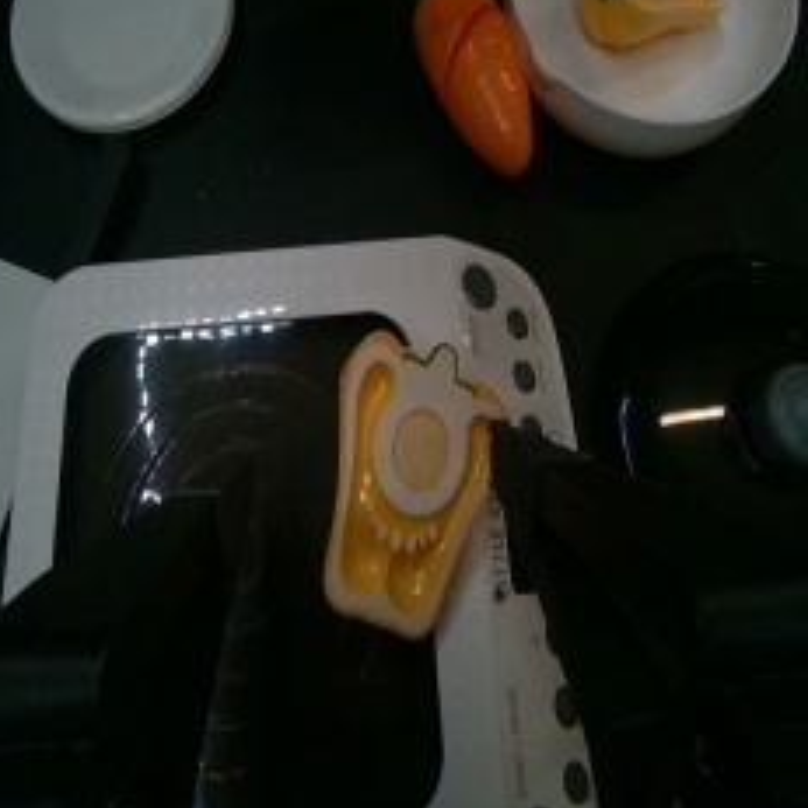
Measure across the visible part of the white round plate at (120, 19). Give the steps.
Physical span: about 10.5 cm
Edge pixels: (12, 27), (229, 27)
Apparent span = 229 - 12 = 217 px
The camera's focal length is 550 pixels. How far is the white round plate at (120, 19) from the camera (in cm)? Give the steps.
Distance from the camera = focal length * physical span / apparent span = 550 * 10.5 / 217 = 26.6 cm
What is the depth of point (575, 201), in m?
0.242
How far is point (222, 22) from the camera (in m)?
0.261
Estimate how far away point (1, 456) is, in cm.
21.5
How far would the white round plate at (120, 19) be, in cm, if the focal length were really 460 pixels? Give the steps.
Distance from the camera = focal length * physical span / apparent span = 460 * 10.5 / 217 = 22.3 cm
